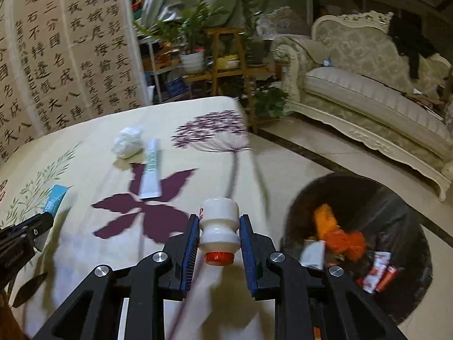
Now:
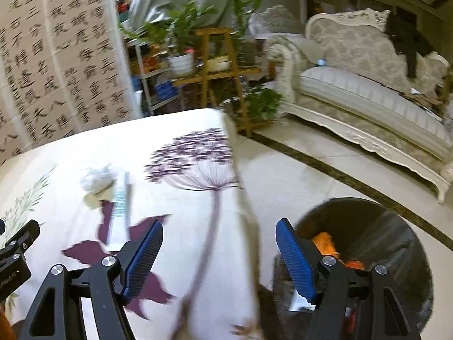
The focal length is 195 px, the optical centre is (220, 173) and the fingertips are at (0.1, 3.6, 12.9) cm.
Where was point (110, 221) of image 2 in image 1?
[141, 178]
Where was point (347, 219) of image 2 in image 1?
[347, 193]
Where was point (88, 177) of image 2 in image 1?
[122, 142]
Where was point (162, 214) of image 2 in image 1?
[189, 169]
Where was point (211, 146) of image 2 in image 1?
[228, 122]
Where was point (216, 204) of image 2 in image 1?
[235, 161]
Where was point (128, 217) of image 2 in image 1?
[159, 173]
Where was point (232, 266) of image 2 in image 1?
[252, 208]
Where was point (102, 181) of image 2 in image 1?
[133, 146]
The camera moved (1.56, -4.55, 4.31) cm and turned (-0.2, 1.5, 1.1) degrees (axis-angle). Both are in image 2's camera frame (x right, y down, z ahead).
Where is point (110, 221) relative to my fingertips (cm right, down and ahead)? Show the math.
In image 1: (141, 178)
Lens distortion: too large to triangulate
Estimated depth ≈ 18.1 cm
Right of the camera ≈ -11.8 cm
Down from the camera ≈ 5.3 cm
Offset = (right, down, depth) - fingertips = (-11.8, 5.3, 18.1) - (0.1, 3.6, 12.9) = (-11.9, 1.7, 5.2) cm
If I closed now, would that point be between the fingertips? no
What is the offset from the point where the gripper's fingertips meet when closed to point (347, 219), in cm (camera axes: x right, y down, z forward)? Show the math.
In image 1: (347, 193)
Lens distortion: too large to triangulate
Estimated depth ≈ 27.3 cm
Right of the camera ≈ 21.6 cm
Down from the camera ≈ 7.8 cm
Offset = (right, down, depth) - fingertips = (21.6, 7.8, 27.3) - (0.1, 3.6, 12.9) = (21.5, 4.2, 14.4) cm
If I closed now, would that point be between the fingertips? no
